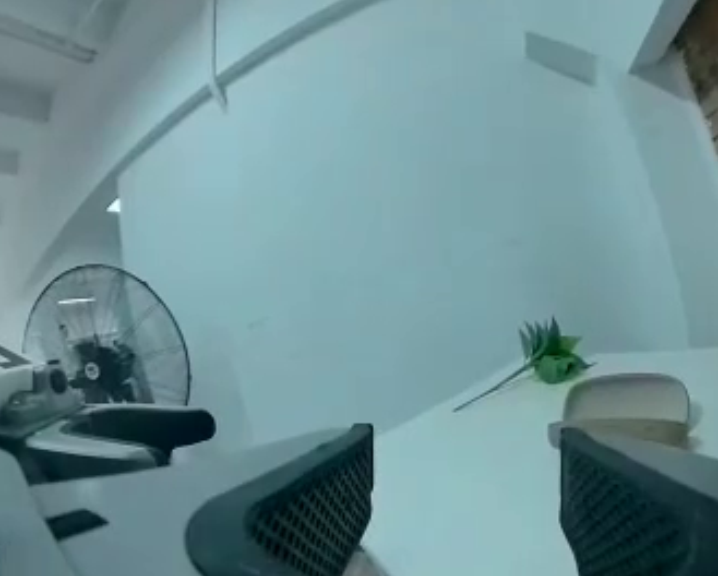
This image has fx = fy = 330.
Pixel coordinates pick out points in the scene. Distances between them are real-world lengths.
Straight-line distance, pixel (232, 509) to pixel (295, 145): 1356 millimeters.
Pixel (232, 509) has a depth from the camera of 54 millimeters.
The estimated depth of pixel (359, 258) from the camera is 1139 millimeters.
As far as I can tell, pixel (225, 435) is 1589 millimeters from the camera.
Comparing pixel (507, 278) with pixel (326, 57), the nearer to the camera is pixel (507, 278).
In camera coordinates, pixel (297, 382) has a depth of 1320 millimeters.
